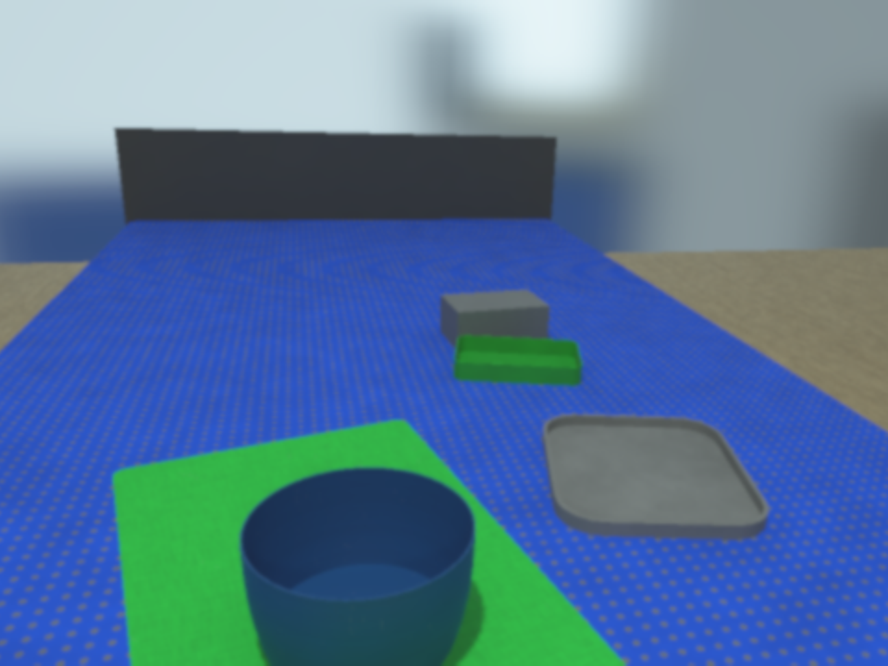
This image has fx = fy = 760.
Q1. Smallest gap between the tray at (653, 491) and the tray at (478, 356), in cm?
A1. 12.2 centimetres

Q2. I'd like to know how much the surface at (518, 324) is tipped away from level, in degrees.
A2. 90°

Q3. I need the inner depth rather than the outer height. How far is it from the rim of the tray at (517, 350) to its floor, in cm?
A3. 2.5 centimetres

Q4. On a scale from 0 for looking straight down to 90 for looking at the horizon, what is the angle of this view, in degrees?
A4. 71°

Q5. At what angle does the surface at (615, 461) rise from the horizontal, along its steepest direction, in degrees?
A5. 0°

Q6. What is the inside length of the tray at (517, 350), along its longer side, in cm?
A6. 17.4 centimetres

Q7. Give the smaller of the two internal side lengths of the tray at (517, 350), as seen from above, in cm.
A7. 10.9 centimetres

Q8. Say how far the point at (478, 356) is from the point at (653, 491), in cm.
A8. 41.5 centimetres

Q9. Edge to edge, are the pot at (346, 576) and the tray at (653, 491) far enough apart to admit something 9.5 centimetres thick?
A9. Yep

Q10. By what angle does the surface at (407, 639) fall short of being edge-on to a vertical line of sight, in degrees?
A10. 5°

